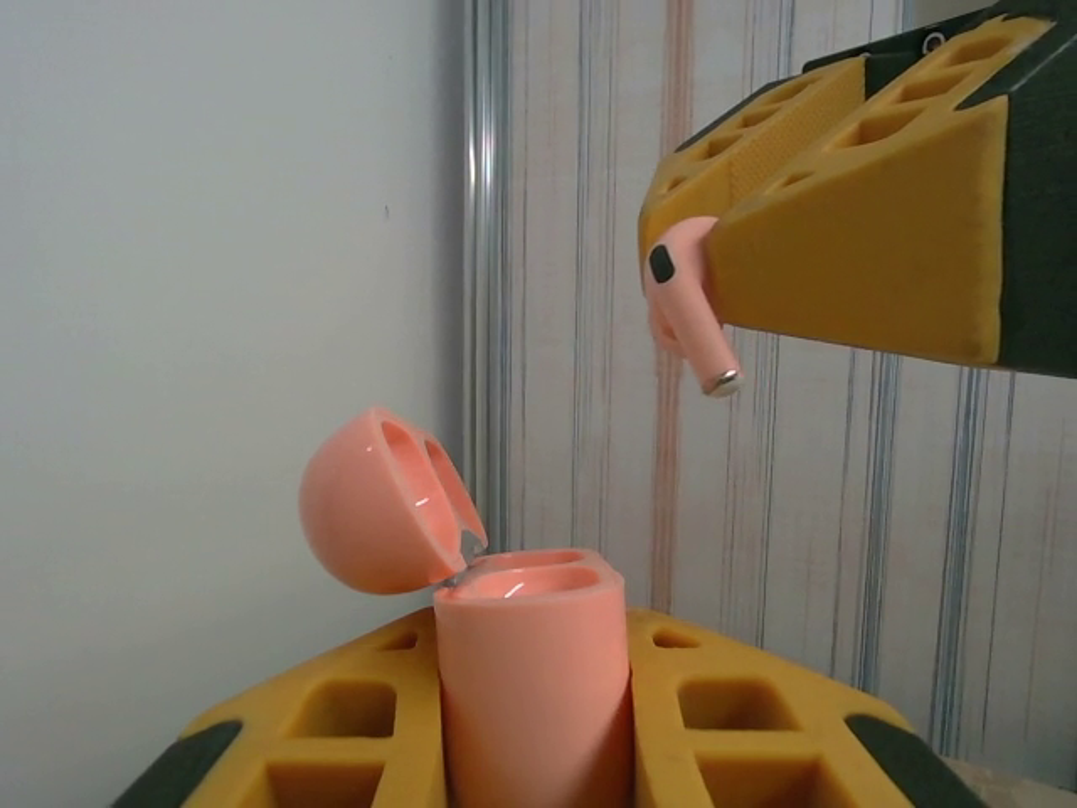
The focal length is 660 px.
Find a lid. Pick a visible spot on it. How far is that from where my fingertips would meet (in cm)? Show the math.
Where the fingertips would meet: at (546, 648), depth ≈ 9.3 cm
Lid: at (387, 509), depth ≈ 7.8 cm
Ahead = object depth − fingertip depth = 7.8 − 9.3 = -1.5 cm
Right of the fingertips ≈ -1.9 cm
Down from the fingertips ≈ -2.2 cm
Distance = √(ahead² + right² + down²) = √((-1.5)² + (-1.9)² + (-2.2)²) = 3.3 cm
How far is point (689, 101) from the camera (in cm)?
73.0
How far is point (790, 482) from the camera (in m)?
0.719
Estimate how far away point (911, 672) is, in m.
0.677
